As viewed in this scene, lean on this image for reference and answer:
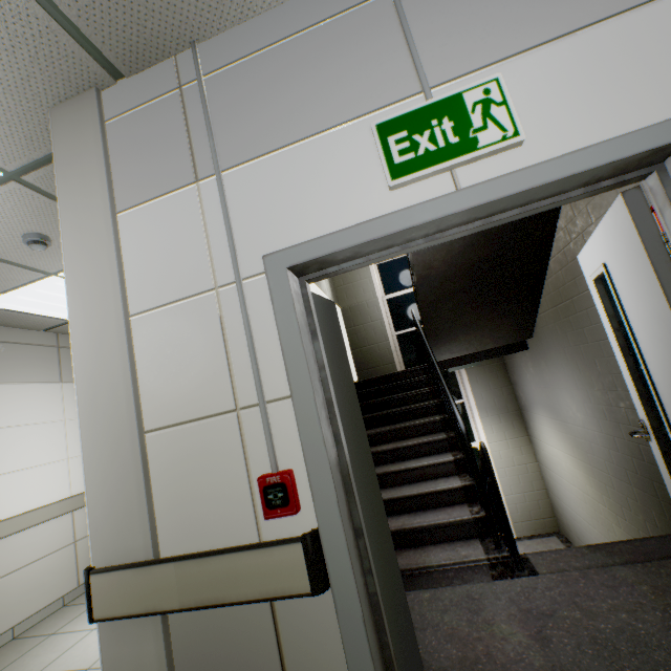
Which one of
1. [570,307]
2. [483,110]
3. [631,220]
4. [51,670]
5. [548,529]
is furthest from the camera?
[548,529]

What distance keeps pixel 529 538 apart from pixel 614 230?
6775mm

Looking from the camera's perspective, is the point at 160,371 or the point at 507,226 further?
the point at 507,226

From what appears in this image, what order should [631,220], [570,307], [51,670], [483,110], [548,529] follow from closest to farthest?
[483,110] < [631,220] < [51,670] < [570,307] < [548,529]

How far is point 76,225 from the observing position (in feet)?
5.10

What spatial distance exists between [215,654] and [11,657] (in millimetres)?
3551

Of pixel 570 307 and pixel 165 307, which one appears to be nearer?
pixel 165 307

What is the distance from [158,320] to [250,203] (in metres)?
0.62

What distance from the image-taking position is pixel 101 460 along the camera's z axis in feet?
4.48

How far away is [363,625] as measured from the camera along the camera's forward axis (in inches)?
42.6

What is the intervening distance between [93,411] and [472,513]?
9.51ft

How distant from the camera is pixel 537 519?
20.7 ft

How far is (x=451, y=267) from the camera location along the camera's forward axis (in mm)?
3820

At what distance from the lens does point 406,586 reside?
2.62 m

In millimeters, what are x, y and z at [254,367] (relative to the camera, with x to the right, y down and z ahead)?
(-308, 121, 1273)

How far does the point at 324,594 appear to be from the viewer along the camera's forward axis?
3.73 ft

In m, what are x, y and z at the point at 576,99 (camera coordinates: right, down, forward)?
(0.83, -0.81, 1.15)

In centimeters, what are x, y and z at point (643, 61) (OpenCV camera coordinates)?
(103, -92, 112)

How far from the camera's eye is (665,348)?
137cm

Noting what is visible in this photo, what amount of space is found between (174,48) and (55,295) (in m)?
3.13

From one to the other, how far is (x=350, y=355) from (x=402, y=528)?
15.1 ft

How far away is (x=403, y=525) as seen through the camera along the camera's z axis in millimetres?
2957

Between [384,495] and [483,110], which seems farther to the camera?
[384,495]
